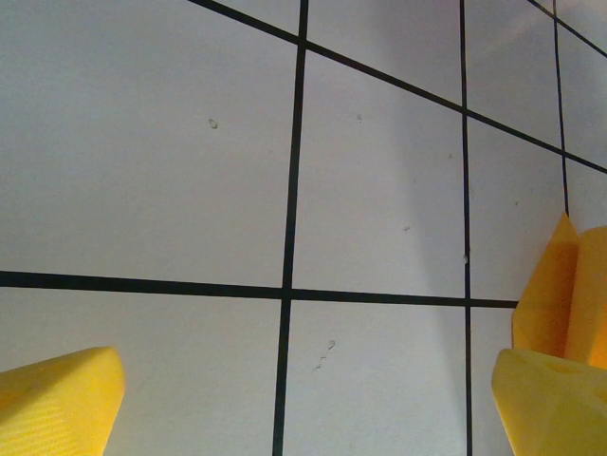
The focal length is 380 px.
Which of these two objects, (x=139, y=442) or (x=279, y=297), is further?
(x=279, y=297)

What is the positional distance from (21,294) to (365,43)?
0.16 meters

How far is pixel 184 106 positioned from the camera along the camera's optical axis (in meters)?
0.12

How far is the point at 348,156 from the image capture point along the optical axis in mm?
156

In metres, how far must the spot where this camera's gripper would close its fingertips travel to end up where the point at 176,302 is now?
0.05

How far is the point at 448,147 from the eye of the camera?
0.19 metres

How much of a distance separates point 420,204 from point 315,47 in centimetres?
8.3

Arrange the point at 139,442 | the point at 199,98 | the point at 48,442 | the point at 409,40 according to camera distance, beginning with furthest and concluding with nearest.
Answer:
the point at 409,40, the point at 199,98, the point at 139,442, the point at 48,442

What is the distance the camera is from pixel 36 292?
99mm

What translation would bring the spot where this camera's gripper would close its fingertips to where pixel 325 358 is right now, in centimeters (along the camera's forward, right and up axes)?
(4.6, 0.8, -1.4)

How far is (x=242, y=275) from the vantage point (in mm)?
128

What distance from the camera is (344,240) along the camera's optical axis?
15.0 cm

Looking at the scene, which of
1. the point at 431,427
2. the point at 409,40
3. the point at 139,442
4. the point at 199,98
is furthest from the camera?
the point at 409,40

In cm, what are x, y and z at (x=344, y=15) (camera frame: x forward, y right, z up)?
(16.5, 1.9, 9.5)

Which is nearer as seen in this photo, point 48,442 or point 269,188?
point 48,442

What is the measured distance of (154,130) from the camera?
0.390 ft

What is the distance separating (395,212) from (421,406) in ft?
0.28

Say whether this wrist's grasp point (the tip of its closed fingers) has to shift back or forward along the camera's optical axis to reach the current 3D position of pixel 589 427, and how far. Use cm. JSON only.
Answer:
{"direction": "back", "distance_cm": 2.9}

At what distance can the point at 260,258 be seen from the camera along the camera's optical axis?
0.13 metres

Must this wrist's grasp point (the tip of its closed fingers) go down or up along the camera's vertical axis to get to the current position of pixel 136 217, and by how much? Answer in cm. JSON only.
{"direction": "up", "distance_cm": 3.8}

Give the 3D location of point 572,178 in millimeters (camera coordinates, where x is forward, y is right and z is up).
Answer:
(248, 181, 35)

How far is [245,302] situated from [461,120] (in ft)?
0.49

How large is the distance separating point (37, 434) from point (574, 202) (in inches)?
11.61

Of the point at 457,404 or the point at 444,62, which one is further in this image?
the point at 444,62

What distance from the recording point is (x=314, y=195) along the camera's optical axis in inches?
5.74

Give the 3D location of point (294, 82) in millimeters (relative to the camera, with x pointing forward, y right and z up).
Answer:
(147, -3, 58)

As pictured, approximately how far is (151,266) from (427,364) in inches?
4.84
